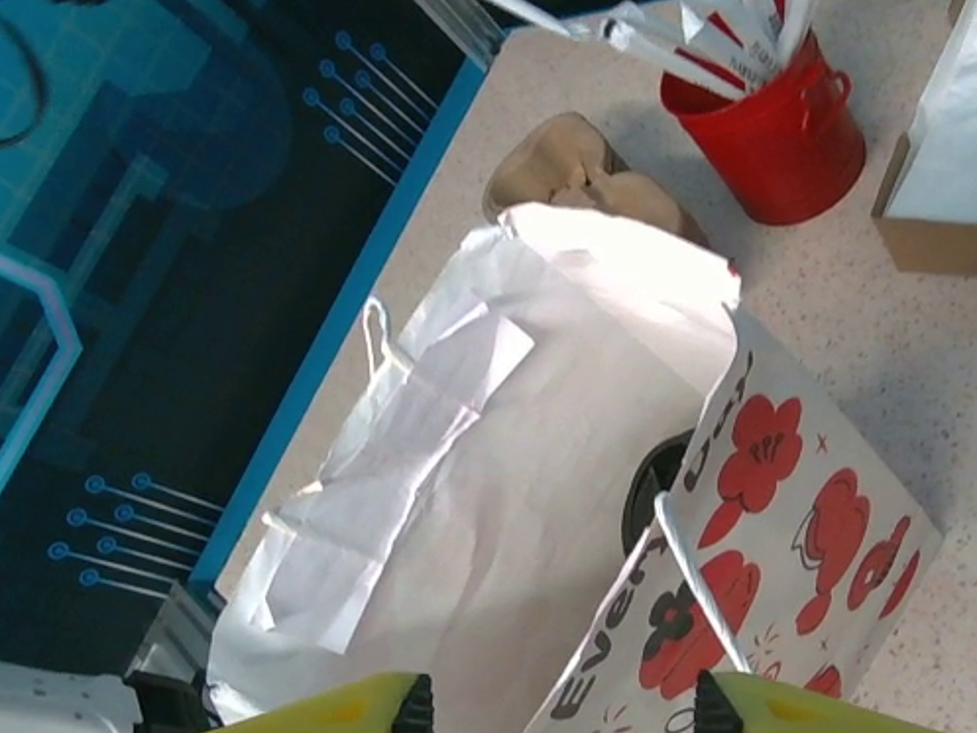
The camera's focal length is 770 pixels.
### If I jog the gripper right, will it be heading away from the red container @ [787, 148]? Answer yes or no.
no

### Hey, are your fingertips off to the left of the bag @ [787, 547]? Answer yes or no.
yes

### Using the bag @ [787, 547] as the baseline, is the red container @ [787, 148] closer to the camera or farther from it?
farther

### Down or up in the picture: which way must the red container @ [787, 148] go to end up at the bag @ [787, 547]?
down

